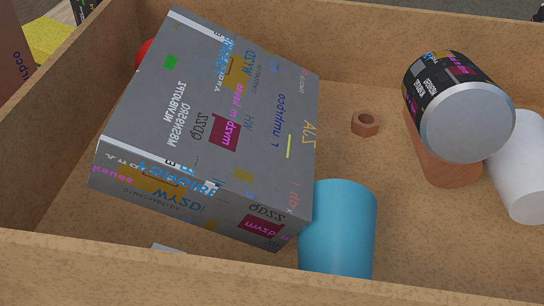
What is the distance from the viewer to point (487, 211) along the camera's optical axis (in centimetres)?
45.1

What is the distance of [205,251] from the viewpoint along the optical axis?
396 mm

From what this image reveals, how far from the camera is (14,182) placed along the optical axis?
362mm

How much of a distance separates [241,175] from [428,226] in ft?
0.718

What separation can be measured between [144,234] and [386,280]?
23.3 cm

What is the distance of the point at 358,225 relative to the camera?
0.344 meters

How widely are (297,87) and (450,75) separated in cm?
15.1

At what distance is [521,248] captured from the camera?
0.420 meters

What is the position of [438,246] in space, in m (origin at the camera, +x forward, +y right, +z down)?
(0.415, 0.165, 0.093)

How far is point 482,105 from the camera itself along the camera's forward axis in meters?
0.331

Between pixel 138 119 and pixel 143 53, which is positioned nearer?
pixel 138 119

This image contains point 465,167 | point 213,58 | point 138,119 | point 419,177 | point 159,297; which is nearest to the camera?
point 159,297

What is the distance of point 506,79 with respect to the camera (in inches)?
22.55

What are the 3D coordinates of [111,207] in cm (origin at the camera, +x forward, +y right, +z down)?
(42.5, -16.3, 5.5)

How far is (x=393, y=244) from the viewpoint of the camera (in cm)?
41.4

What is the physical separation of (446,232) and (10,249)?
1.254 ft

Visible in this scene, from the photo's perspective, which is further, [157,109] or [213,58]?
[213,58]

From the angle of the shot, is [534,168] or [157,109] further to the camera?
[534,168]

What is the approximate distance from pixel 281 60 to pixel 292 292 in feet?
0.887

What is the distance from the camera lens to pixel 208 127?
347 millimetres

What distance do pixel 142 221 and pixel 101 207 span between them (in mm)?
47

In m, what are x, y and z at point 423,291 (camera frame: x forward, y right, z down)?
(0.252, 0.091, 0.083)

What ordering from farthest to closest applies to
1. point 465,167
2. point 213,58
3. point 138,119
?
point 465,167, point 213,58, point 138,119
